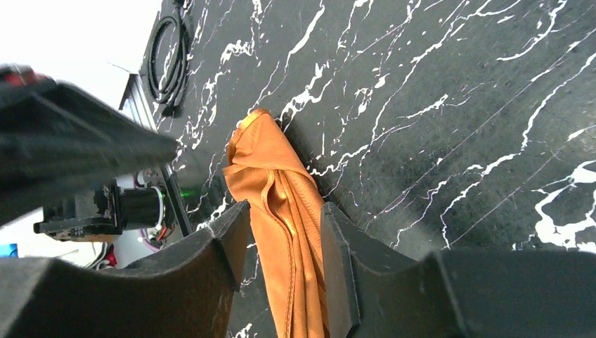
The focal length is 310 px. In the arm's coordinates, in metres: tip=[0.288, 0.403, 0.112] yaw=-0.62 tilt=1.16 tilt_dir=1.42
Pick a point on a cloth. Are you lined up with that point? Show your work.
Cloth: pixel (270, 179)
Spot straight below the gripper: (381, 204)
Error right in the image ≈ -0.104 m
Error up in the image ≈ 0.022 m
Image right, in the arm's axes = (cos(yaw), sin(yaw)) = (cos(-0.62), sin(-0.62)) = (0.814, -0.581)
Image up, in the arm's axes = (-sin(yaw), cos(yaw)) = (0.581, 0.814)
Move = error right × image right + error up × image up = -0.104 × (0.814, -0.581) + 0.022 × (0.581, 0.814) = (-0.072, 0.078) m
Goal = tip + move = (0.288, 0.403) + (-0.072, 0.078) = (0.216, 0.481) m
Distance to move = √((-0.072)² + 0.078²) = 0.106 m
Lined up (within 0.02 m)? 0.106 ≥ 0.02, so no
